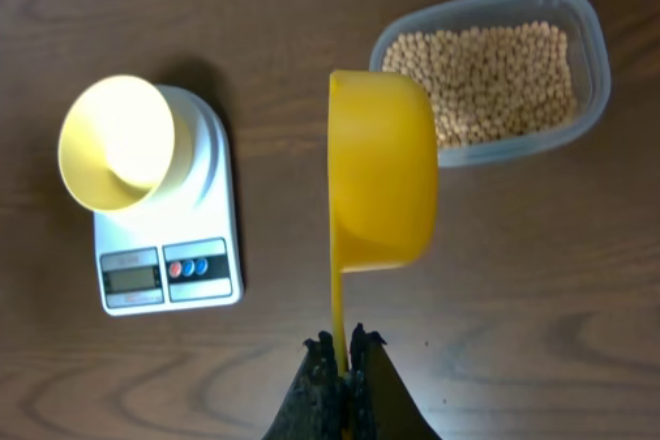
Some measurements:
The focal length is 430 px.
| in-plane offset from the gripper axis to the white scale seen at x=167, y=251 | left 0.160 m, down 0.124 m |
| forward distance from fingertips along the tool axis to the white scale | 0.284 m |
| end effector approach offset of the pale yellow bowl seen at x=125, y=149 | 0.322 m |
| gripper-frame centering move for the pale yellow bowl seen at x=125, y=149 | left 0.200 m, down 0.034 m |
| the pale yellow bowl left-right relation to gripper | left |
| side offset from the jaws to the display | left 0.199 m |
